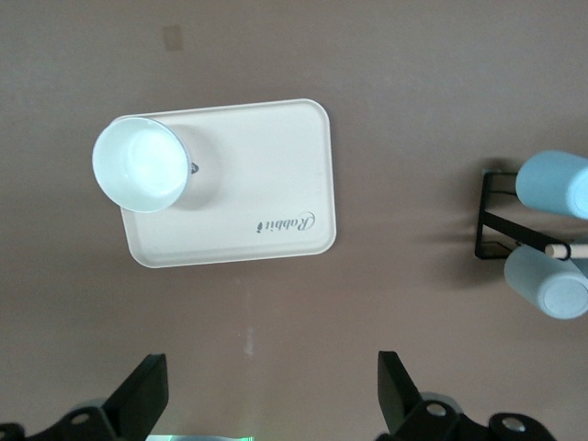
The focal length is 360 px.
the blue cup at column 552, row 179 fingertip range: 38.7 cm.
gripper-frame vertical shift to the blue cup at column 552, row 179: Up: 9.2 cm.
